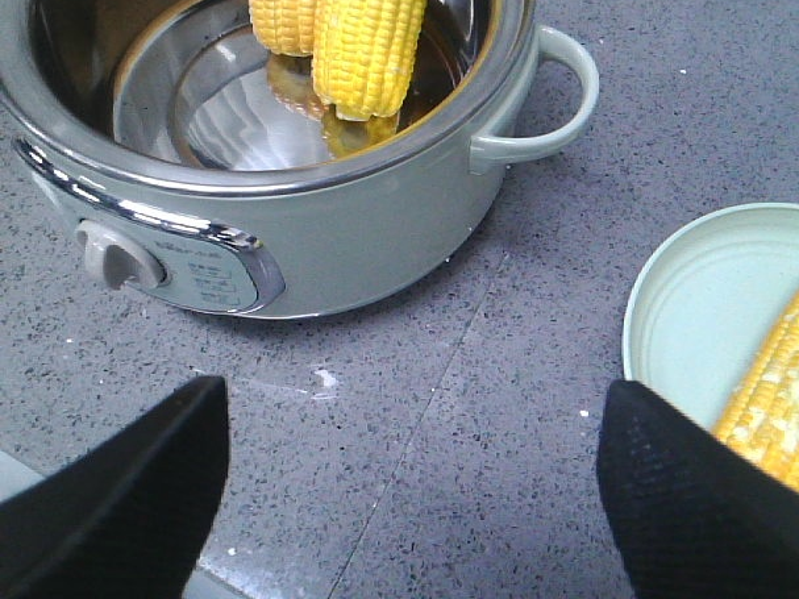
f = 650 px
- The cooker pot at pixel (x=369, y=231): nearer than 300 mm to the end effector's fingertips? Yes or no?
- yes
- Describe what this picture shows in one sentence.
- Two dark gripper fingers reach over a speckled gray surface holding an electric cooking pot with pieces of corn in it and a pale green plate with more corn.
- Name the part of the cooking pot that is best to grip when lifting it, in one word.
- Handle
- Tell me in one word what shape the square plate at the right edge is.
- Round
